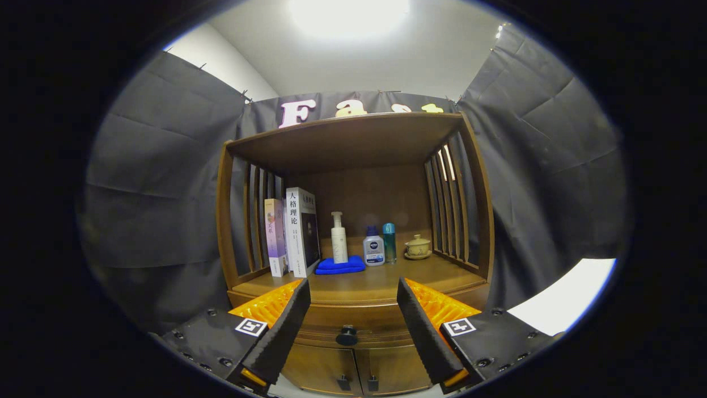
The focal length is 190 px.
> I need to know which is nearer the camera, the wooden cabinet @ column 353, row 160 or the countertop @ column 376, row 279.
the countertop
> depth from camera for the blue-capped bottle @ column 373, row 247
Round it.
0.52 m
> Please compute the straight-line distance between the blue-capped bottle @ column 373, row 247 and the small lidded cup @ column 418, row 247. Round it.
0.14 m
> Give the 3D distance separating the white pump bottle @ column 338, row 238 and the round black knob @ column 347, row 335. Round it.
0.33 m
